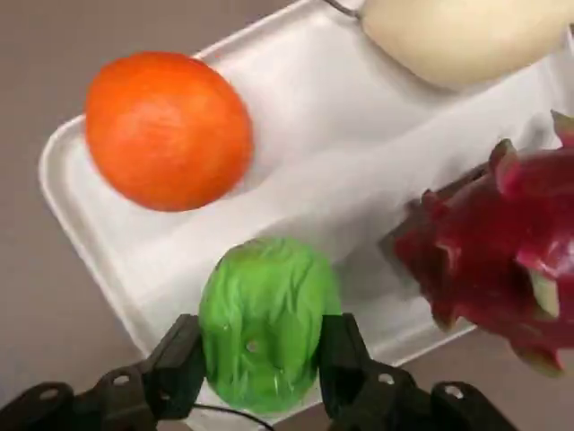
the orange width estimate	3 inches
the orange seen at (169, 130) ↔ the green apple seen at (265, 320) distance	3 inches
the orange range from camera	5 inches
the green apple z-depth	5 inches
